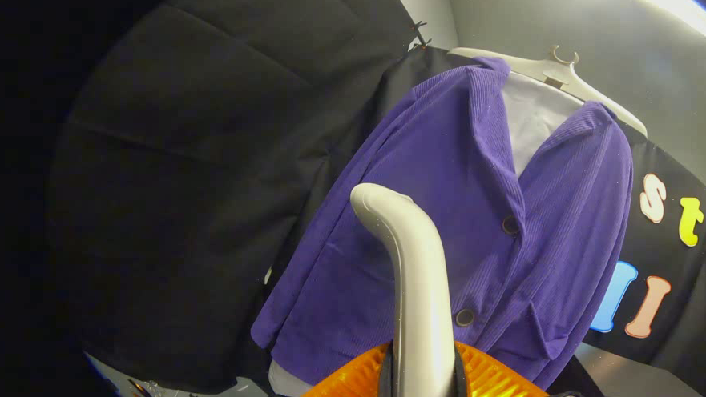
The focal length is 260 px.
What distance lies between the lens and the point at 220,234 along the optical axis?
696mm

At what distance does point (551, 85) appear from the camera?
29.0 centimetres

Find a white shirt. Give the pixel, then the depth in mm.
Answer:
[536,120], 275 mm

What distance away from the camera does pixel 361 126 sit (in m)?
0.949

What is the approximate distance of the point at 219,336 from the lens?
71.5 centimetres

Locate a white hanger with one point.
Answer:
(561, 69)

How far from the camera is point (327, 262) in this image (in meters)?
0.304

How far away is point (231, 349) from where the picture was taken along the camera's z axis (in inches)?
29.44

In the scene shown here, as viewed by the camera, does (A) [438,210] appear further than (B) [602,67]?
No

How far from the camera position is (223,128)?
629 mm

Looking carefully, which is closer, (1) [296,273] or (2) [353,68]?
(1) [296,273]

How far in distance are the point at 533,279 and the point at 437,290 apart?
159mm

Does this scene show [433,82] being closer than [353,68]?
Yes

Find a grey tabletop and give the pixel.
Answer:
(623, 379)

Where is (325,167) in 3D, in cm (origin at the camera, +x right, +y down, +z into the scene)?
(-9.3, -11.7, 86.8)

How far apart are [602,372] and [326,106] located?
1.087m

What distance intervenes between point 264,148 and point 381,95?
0.529 m

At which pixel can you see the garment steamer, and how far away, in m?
(415, 308), 0.111 m

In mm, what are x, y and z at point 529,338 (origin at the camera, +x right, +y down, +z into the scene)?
(166, 159, 179)

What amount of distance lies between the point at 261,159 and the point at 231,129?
0.470ft

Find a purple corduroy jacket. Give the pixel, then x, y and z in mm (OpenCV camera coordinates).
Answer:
(463, 235), at (115, 44, 254)

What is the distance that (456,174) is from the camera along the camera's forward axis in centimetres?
26.9
